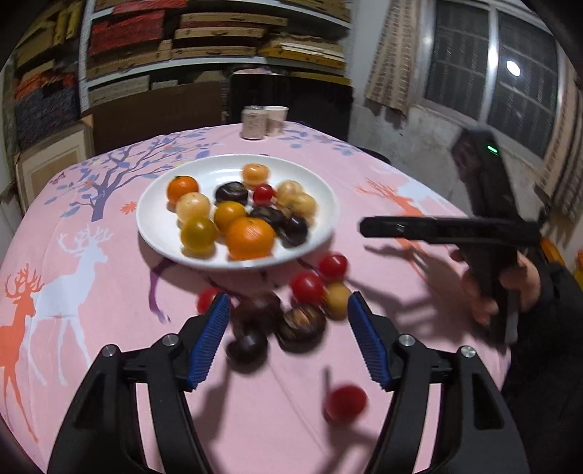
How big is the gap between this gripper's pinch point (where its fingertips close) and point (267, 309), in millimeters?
33

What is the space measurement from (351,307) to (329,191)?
217mm

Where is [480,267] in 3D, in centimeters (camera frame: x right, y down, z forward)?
(17.5, 2.5, 14.8)

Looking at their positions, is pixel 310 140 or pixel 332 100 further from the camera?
pixel 332 100

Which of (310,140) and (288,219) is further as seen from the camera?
(310,140)

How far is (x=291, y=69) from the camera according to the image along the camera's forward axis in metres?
1.296

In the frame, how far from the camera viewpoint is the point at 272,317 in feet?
0.526

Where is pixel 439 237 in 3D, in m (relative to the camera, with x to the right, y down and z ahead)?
(0.109, -0.002, 0.136)

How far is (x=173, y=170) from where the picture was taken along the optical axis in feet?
1.001

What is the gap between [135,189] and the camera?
318mm

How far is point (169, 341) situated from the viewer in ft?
0.231

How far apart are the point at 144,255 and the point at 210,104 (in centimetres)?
130.1

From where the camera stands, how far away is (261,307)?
0.509 feet

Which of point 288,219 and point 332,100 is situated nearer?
point 288,219

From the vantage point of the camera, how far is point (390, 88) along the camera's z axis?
118.6 cm

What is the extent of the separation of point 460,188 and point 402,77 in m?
0.833

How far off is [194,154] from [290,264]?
37.7cm

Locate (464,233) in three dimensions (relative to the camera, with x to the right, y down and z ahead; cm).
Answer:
(12.8, -0.5, 12.5)

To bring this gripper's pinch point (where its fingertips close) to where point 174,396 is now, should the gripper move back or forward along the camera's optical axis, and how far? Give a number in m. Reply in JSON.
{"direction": "back", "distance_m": 0.082}

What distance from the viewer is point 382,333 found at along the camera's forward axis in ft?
0.262

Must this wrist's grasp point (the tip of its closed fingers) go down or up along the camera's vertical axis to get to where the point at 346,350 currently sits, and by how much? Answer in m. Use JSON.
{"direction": "down", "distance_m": 0.057}

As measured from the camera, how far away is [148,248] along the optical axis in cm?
22.4

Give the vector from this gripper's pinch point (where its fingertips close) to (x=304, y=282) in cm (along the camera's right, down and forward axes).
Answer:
(1.4, 0.1, 5.9)

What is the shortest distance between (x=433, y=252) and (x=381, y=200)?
0.448ft

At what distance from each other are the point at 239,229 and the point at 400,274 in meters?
0.186

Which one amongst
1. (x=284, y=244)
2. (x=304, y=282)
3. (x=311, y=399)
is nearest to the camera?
(x=311, y=399)

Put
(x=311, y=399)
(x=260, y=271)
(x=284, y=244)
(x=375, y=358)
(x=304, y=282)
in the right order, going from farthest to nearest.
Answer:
(x=284, y=244)
(x=260, y=271)
(x=304, y=282)
(x=311, y=399)
(x=375, y=358)
